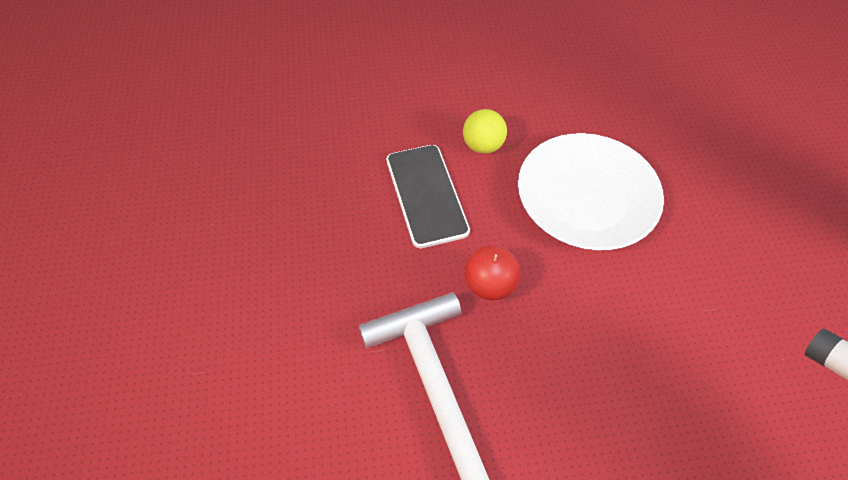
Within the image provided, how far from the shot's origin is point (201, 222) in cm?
74.9

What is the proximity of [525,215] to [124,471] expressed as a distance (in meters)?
0.518

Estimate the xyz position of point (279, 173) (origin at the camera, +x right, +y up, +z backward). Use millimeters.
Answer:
(-187, 86, -790)

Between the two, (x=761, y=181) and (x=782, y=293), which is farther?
(x=761, y=181)

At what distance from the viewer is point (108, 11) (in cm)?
95.6

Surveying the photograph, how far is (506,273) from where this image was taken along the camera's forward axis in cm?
65.4

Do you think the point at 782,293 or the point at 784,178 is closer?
the point at 782,293

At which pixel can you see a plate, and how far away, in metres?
[591,191], 0.772 metres

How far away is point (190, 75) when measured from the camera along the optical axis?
34.75 inches

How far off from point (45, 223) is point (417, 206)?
0.457 meters

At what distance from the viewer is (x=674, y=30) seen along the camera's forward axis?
0.938m

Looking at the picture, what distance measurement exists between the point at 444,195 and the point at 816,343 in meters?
0.418

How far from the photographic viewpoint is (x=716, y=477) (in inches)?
23.46

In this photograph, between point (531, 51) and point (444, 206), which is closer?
point (444, 206)

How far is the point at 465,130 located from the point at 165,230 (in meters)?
0.392

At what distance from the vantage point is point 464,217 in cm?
74.5

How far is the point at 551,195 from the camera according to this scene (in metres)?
0.768

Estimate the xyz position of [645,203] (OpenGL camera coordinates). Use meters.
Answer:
(0.273, 0.045, -0.750)

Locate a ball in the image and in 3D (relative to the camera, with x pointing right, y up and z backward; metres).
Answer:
(484, 131), at (0.076, 0.136, -0.763)
